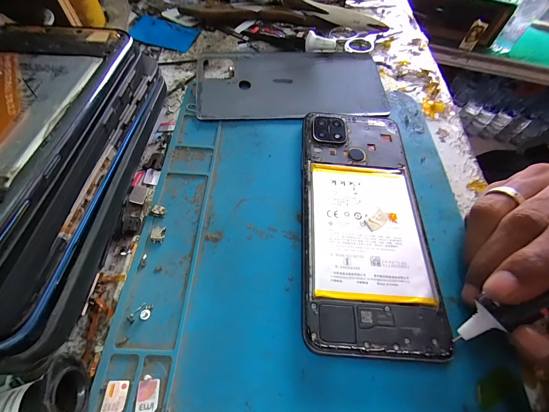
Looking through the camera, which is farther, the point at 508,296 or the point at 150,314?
the point at 150,314

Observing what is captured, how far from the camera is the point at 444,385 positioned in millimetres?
121

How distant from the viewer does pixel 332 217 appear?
0.498ft

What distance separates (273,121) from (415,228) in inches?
4.90

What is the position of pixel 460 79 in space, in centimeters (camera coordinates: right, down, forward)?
(96.0, -65.4, 129.4)

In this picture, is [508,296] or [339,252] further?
[339,252]

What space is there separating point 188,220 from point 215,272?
3.7cm

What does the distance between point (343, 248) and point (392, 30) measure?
10.33 inches

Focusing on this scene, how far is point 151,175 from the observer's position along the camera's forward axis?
16.6cm

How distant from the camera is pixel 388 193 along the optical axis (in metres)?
0.163

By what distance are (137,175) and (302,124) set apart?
0.121 metres

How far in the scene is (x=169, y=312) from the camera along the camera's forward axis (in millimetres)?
129

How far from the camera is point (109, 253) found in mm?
142

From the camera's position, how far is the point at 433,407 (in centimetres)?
11.7

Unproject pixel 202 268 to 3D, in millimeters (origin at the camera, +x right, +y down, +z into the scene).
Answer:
(-40, 35, 140)

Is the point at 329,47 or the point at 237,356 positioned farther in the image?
the point at 329,47

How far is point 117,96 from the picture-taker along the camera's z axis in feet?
0.407

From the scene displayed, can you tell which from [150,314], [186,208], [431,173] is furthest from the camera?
[431,173]

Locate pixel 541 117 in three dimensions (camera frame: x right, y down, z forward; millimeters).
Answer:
(1340, -442, 1258)

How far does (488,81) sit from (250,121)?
61.04 inches

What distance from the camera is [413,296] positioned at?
13.1cm

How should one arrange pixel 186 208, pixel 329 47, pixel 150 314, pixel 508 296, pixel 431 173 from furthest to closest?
pixel 329 47, pixel 431 173, pixel 186 208, pixel 150 314, pixel 508 296

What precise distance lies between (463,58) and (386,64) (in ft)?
3.364
